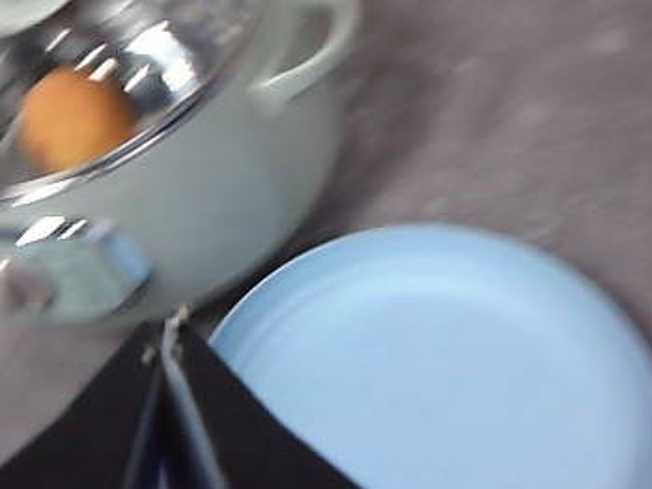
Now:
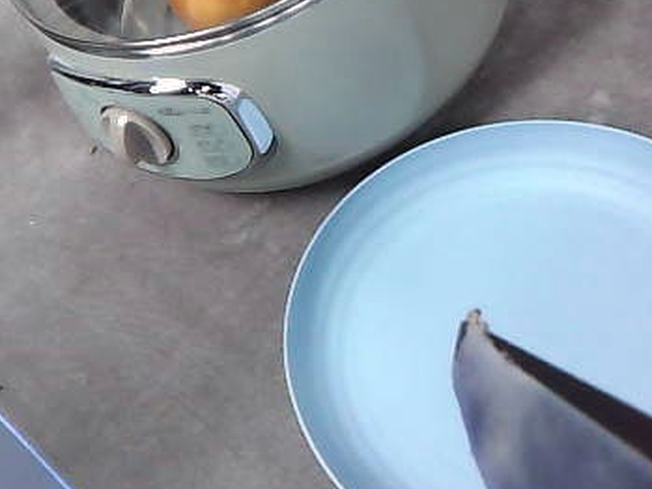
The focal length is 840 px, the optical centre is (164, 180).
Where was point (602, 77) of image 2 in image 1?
[433, 188]
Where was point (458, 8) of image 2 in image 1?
[293, 136]
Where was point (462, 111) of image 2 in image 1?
[316, 231]
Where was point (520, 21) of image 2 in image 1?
[353, 148]
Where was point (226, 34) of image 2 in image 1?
[89, 175]
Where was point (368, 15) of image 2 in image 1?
[215, 147]
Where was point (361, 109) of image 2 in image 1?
[222, 234]
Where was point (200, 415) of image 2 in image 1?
out of view
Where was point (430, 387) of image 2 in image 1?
out of view
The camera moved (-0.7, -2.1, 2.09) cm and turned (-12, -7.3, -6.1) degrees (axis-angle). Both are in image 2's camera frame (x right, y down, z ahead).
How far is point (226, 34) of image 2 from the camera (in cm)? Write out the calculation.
Same point in image 1: (89, 175)
Lens distortion: small
Without the rotation = (89, 175) rotated by (12, 7.3, 6.1) degrees = (206, -6)
Parallax in y = -6 − 34 = -40 px
Pixels from centre = -6 − 180 = -186 px
Depth = (focal length × move down − pixels from centre × move ahead) ÷ parallax = (840 × (-2.1) − (-186) × 2.09) ÷ (-40) = (-1764 − (-388.74)) ÷ (-40) = -1375.26 ÷ (-40) = 34.4 cm
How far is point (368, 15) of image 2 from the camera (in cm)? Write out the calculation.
Same point in image 1: (215, 147)
Lens distortion: small
Without the rotation = (215, 147) rotated by (12, 7.3, 6.1) degrees = (340, -23)
Parallax in y = -23 − 15 = -38 px
Pixels from centre = -23 − 180 = -203 px
Depth = (focal length × move down − pixels from centre × move ahead) ÷ parallax = (840 × (-2.1) − (-203) × 2.09) ÷ (-38) = (-1764 − (-424.27)) ÷ (-38) = -1339.73 ÷ (-38) = 35.3 cm
